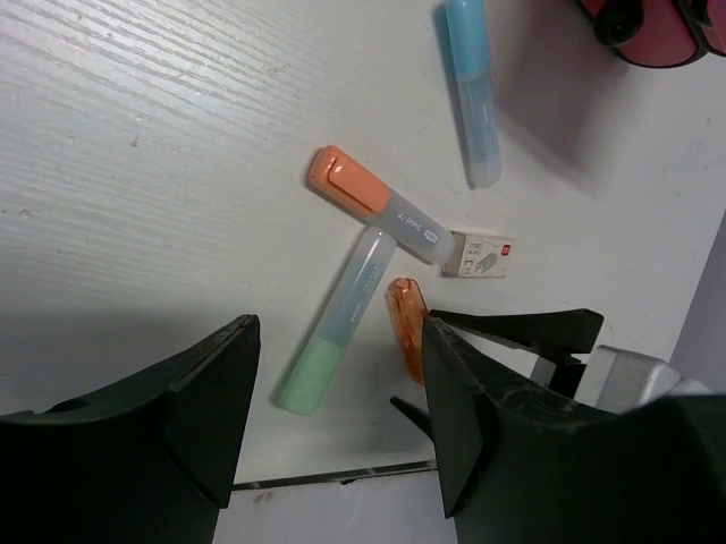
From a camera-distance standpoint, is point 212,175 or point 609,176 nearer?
point 212,175

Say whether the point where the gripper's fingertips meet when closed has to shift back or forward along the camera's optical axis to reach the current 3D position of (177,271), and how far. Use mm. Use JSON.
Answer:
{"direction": "forward", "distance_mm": 63}

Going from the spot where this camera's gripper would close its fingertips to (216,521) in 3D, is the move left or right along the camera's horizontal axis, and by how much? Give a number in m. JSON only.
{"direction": "left", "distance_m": 0.028}

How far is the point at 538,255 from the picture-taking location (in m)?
0.38

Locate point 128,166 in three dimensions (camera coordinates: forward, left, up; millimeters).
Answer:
(189, 97, 47)

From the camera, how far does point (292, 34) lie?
0.21 meters

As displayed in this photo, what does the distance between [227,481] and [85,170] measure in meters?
0.14

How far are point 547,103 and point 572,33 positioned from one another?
0.181 ft

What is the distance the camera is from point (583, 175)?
392mm

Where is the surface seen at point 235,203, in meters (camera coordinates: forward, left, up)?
(0.220, 0.059, 0.036)

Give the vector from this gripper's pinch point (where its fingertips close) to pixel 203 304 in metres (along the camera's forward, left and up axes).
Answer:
(0.074, 0.071, 0.003)

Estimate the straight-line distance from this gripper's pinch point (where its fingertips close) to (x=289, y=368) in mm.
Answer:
125

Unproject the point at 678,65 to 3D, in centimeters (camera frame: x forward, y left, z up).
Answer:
(35.6, -26.2, 17.1)

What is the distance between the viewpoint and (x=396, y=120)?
263 millimetres

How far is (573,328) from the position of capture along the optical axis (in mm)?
227

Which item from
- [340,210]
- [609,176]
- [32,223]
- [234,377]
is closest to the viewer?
[234,377]

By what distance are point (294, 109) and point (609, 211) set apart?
35.1 centimetres

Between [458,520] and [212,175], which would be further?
[212,175]

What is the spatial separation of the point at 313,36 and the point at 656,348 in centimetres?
62.0

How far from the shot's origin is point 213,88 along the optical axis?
20.1 cm

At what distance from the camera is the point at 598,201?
418mm

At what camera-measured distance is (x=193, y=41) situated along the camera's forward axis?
191mm

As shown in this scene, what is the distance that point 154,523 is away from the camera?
0.08 meters

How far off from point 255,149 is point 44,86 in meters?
0.09

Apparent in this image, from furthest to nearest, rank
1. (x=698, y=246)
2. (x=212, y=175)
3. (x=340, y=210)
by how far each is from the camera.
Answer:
(x=698, y=246) > (x=340, y=210) > (x=212, y=175)

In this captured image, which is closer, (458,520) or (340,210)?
(458,520)

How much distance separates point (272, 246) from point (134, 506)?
0.579 ft
